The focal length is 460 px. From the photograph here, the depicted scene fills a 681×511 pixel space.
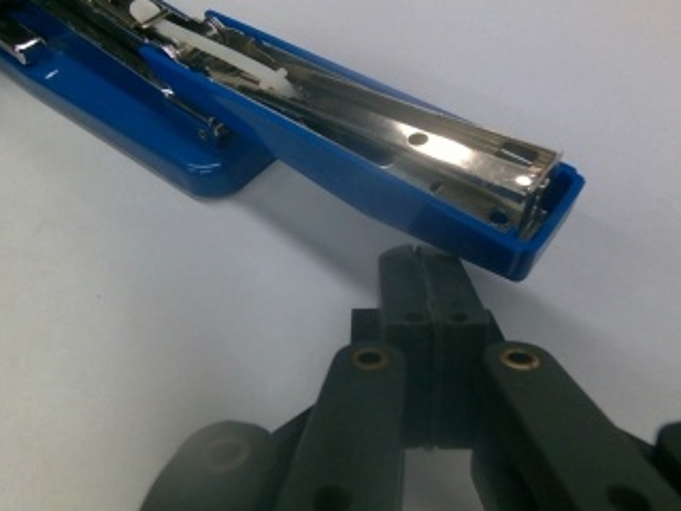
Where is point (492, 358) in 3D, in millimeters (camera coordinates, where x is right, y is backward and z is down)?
(22, -65, 15)

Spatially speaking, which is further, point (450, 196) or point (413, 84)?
point (413, 84)

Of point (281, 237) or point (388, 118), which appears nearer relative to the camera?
point (388, 118)

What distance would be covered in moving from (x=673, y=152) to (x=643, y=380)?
0.265ft

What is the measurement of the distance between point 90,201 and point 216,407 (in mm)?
75

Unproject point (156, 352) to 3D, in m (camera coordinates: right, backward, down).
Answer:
(-0.043, -0.112, 0.023)

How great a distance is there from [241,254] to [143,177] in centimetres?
4.3

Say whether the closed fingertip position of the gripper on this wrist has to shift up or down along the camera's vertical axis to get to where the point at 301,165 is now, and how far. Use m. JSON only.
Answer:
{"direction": "up", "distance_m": 0.028}

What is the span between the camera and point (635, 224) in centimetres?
12.5

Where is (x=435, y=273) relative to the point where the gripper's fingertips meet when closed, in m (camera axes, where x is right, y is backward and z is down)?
(0.001, 0.024, -0.003)

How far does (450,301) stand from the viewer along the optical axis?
7.7cm

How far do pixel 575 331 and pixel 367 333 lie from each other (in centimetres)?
6.1

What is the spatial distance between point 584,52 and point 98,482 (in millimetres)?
200

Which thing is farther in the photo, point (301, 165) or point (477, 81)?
point (477, 81)

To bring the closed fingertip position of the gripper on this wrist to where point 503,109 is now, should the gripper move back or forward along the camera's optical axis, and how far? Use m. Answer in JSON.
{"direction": "forward", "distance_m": 0.041}

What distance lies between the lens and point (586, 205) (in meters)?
0.130

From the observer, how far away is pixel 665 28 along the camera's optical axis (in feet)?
0.570

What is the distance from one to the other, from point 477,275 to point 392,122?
0.046 m

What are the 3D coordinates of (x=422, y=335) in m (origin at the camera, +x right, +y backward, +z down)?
(0.013, -0.071, 0.012)

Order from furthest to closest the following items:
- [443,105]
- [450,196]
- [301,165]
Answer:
[443,105], [301,165], [450,196]

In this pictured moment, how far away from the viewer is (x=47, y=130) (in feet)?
0.508

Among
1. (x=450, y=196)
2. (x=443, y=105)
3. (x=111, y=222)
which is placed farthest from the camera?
(x=443, y=105)

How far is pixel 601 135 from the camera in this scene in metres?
0.145

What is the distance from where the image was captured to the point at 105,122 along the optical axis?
5.66 inches

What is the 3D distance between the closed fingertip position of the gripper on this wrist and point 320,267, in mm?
25

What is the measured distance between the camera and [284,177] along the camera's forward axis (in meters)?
0.140

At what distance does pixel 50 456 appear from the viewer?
101mm
